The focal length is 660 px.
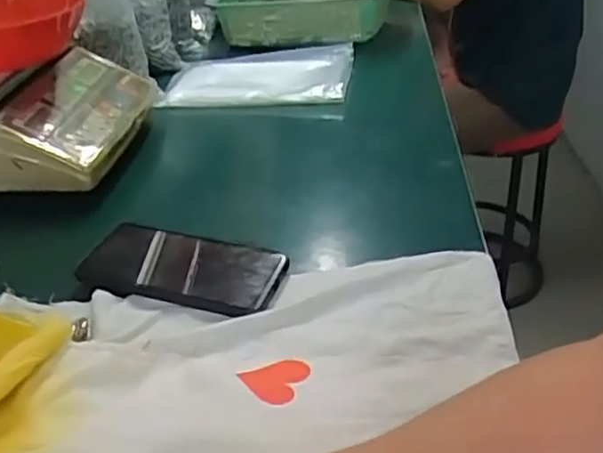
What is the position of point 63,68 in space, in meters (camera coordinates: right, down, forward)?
(-0.278, -0.183, 0.771)

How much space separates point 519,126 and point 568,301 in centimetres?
77.2

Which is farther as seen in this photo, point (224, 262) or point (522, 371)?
point (224, 262)

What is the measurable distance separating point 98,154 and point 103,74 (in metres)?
0.168

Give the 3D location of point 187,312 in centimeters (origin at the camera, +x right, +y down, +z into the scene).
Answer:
(-8.7, 6.6, 49.2)

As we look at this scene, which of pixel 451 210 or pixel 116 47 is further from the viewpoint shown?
pixel 116 47

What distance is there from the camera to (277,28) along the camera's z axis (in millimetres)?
1051

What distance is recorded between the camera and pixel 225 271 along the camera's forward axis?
1.703 feet

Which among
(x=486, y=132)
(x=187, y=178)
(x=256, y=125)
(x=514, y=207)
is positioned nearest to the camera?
(x=256, y=125)

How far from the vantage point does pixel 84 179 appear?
63.3 cm

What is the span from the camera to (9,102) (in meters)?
0.643

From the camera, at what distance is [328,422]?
0.393 metres

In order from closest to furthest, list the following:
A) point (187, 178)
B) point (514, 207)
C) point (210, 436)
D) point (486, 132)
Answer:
1. point (210, 436)
2. point (187, 178)
3. point (486, 132)
4. point (514, 207)

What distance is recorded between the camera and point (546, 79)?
4.387 feet

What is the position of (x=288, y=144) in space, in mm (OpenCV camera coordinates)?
(-19, -111, 919)

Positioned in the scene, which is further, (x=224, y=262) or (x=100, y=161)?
(x=100, y=161)

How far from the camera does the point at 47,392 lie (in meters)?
0.410

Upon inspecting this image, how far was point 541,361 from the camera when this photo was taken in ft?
1.097

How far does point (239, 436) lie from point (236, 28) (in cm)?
78.5

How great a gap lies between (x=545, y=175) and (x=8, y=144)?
1475 mm

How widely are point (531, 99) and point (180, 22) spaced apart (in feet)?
2.285

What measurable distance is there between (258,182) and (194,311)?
51.7 centimetres

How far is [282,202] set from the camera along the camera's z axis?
3.351ft
